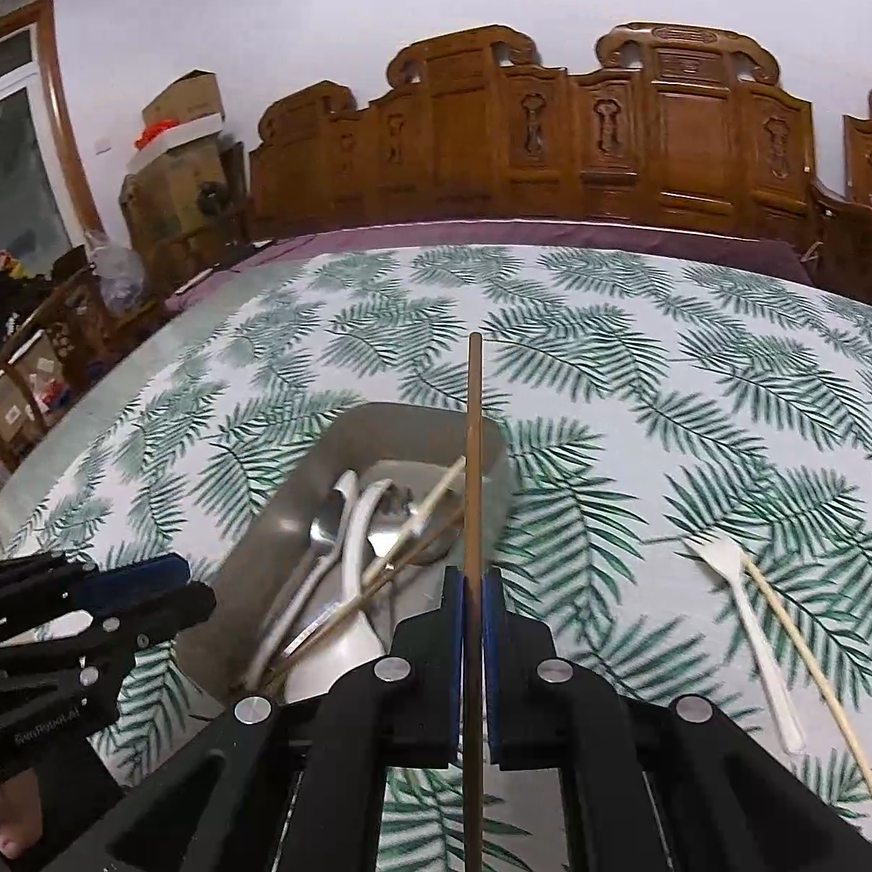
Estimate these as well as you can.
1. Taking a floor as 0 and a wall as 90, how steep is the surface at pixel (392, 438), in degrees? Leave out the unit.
87
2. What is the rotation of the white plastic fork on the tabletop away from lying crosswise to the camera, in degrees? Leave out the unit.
79
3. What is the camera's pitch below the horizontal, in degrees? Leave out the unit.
40
